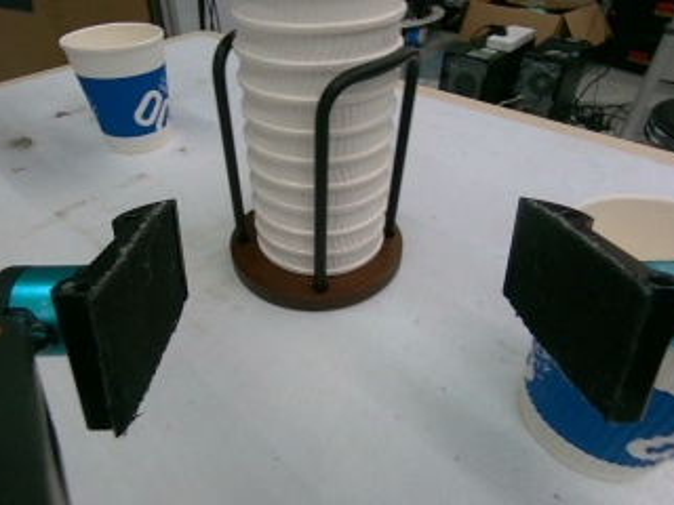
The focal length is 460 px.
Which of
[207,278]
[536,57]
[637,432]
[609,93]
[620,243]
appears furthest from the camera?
[609,93]

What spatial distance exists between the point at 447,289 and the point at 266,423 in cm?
12.9

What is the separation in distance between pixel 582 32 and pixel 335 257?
101.78 inches

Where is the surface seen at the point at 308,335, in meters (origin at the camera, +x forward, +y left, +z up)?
(0.240, 0.015, -0.044)

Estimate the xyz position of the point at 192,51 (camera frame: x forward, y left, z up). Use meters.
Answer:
(0.625, 0.202, 0.281)

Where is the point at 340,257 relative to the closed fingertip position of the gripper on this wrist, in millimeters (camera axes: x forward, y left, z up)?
(139, 1, 3)

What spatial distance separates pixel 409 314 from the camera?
9.97 inches

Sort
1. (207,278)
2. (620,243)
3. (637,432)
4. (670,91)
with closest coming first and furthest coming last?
(637,432)
(620,243)
(207,278)
(670,91)

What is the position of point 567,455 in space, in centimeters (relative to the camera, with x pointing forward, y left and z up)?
(18.8, -9.2, -8.1)

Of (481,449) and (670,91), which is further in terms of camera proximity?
(670,91)

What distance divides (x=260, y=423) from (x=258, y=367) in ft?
0.10

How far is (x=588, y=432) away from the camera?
0.569 feet

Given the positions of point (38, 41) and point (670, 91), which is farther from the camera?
point (670, 91)

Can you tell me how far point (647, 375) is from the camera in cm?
7.8

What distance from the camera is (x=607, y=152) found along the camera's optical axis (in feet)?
1.32

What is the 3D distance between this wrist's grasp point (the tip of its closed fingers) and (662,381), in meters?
0.10

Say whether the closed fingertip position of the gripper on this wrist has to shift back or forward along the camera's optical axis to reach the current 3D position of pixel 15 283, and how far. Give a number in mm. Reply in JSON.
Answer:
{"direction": "back", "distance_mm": 35}

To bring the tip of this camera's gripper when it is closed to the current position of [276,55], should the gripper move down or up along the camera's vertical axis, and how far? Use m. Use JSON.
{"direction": "up", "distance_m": 0.087}

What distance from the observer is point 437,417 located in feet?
0.68

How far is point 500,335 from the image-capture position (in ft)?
0.80

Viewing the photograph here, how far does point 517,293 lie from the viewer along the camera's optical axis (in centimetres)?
11.2

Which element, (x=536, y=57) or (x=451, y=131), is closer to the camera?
(x=451, y=131)

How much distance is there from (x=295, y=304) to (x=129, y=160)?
230 mm

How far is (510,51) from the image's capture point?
1581 mm

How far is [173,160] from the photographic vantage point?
0.38 meters

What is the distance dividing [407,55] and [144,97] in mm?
251

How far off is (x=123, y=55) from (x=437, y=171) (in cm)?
25.8
